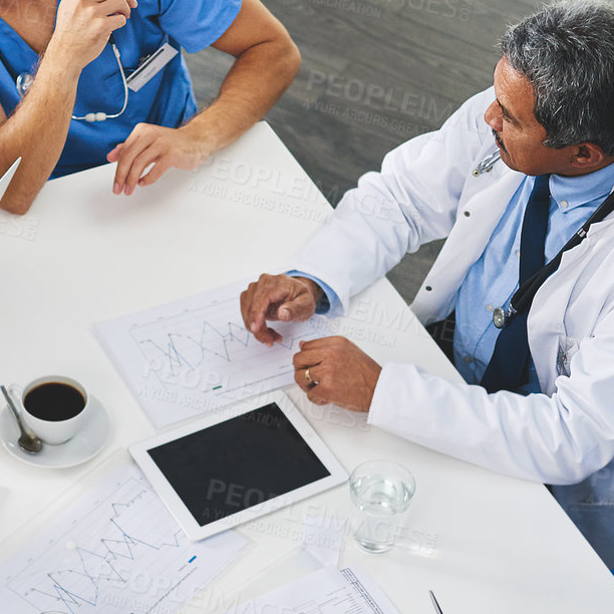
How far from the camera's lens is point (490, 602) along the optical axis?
190 cm

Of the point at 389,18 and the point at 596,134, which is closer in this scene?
the point at 596,134

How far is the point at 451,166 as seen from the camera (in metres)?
2.49

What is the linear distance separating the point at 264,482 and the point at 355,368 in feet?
0.81

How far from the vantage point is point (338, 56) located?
413 centimetres

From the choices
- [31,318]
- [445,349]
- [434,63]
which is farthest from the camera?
[434,63]

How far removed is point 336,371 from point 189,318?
290 mm

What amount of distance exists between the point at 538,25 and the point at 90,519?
3.47 ft

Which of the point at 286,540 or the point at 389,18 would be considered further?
the point at 389,18

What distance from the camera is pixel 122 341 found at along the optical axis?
7.09ft

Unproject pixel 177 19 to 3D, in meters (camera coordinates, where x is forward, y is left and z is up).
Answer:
(2.66, 0.27, 0.59)

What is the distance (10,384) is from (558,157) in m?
0.97

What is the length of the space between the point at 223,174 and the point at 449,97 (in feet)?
5.57

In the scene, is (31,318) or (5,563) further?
(31,318)

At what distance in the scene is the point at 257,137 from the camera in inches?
102

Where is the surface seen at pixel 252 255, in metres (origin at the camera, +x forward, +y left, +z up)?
(2.35, 0.10, 0.09)

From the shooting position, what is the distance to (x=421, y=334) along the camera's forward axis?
7.51 feet

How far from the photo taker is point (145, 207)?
7.91 ft

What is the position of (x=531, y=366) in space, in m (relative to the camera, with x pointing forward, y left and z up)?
(2.45, -0.41, -0.11)

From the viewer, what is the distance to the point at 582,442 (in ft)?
6.90

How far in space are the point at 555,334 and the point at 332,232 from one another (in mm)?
431

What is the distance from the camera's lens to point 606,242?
7.38 feet

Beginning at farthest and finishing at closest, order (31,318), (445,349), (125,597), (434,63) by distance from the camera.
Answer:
(434,63) → (445,349) → (31,318) → (125,597)
